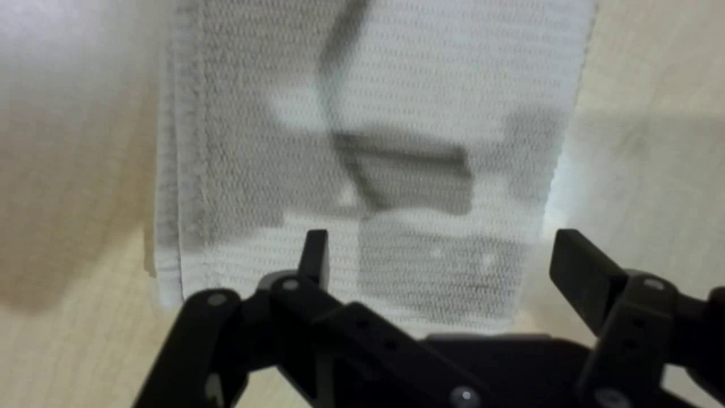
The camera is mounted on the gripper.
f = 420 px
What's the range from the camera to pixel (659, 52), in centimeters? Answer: 20.0 cm
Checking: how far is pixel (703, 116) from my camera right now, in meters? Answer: 0.211 m
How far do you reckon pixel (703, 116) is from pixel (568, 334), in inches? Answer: 5.3 in
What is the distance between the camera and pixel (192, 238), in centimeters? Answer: 20.2 cm
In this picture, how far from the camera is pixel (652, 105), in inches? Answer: 8.1 in
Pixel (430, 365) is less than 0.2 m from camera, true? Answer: Yes
